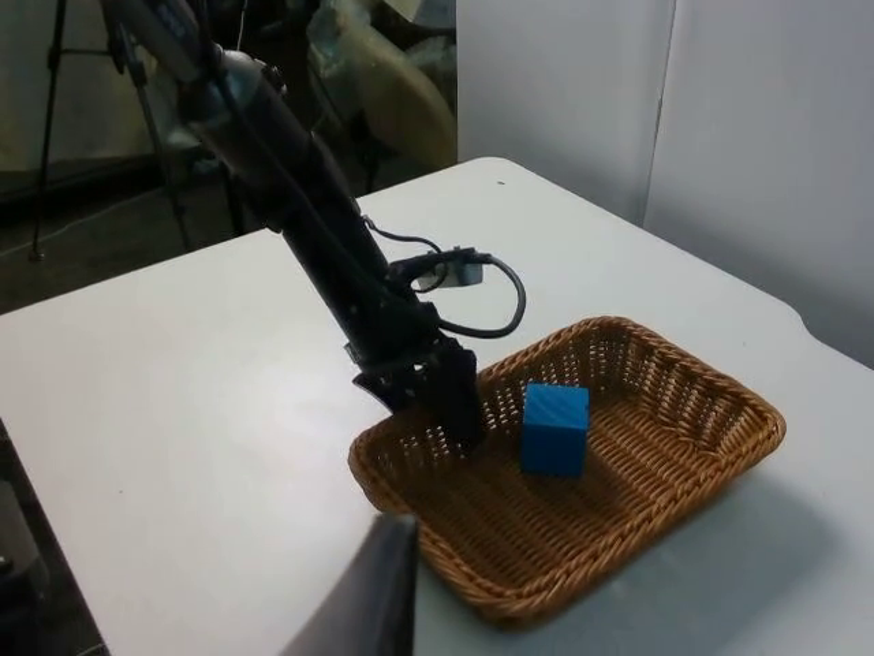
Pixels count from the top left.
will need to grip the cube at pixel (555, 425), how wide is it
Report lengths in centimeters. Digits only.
5.0
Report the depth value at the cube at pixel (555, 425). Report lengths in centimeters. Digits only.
62.9
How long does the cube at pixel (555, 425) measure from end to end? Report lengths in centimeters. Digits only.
7.1
